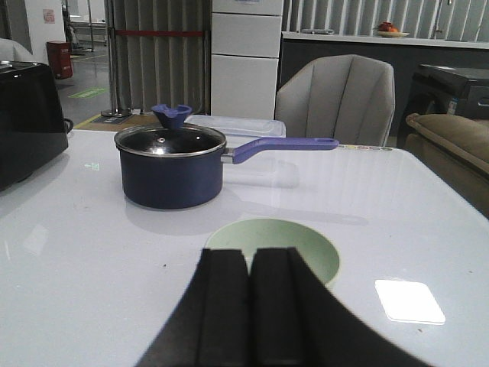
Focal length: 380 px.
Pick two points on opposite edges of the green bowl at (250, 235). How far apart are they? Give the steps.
Physical size ≈ 13.3 cm
Opposite edges: (213, 233), (339, 259)
Apparent size = √((339 − 213)² + (259 − 233)²) = 129 px
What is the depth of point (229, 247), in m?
0.423
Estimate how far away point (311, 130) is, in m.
1.630
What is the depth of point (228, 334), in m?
0.078
